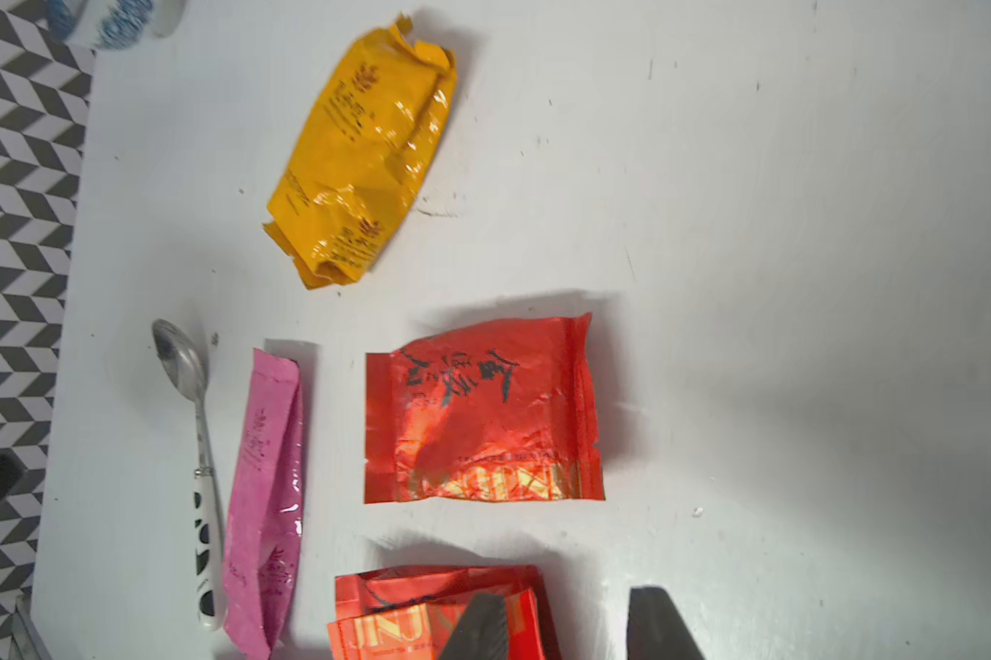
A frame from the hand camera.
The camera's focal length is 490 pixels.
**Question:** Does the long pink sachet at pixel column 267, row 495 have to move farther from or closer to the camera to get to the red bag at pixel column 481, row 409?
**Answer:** Closer.

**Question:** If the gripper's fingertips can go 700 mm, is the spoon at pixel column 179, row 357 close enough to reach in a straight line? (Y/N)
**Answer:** Y.

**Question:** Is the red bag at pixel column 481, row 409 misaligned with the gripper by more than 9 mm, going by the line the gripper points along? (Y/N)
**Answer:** Y.

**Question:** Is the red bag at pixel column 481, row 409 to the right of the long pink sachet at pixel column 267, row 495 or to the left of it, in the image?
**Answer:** Right.

